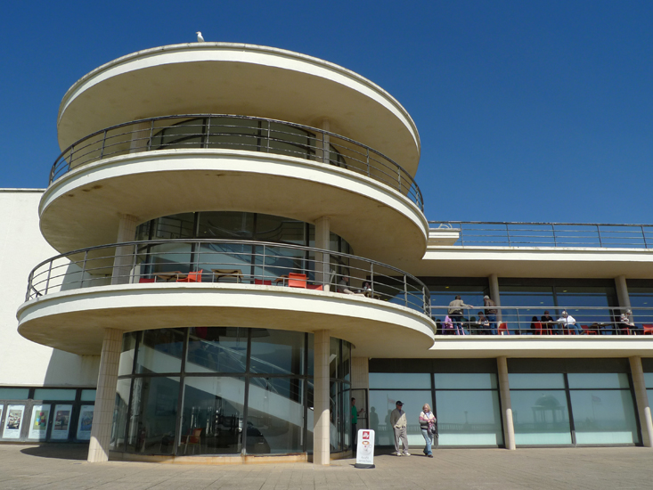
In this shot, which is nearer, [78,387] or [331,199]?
[331,199]

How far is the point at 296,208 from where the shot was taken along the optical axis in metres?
13.8

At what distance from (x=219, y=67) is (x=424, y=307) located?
8456 millimetres

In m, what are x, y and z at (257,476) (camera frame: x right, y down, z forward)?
(-1.34, 4.52, 10.30)

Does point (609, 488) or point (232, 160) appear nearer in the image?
point (609, 488)

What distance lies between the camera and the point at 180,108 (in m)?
14.5

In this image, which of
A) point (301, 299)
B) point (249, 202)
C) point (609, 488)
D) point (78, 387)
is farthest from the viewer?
point (78, 387)

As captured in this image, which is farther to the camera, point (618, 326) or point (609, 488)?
point (618, 326)

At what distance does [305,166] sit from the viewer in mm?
12568

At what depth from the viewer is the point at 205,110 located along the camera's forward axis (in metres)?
14.7

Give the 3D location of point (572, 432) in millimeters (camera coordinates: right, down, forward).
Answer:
(9290, 7086, 19979)

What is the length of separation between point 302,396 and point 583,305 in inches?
565

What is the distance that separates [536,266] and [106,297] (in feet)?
52.9

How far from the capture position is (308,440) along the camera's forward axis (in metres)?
13.0

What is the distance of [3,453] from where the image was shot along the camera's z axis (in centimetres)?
1545

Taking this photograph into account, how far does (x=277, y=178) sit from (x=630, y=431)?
17.4 metres

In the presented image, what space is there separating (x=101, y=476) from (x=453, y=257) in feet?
45.1

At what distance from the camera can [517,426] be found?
65.0 feet

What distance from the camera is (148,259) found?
1365 cm

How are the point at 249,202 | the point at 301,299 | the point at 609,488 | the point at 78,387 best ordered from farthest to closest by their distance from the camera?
the point at 78,387 → the point at 249,202 → the point at 301,299 → the point at 609,488

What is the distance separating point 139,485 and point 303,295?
4.81 metres

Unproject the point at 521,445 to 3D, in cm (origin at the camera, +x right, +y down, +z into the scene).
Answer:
(724, 743, 1963)

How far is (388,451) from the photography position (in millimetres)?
18088
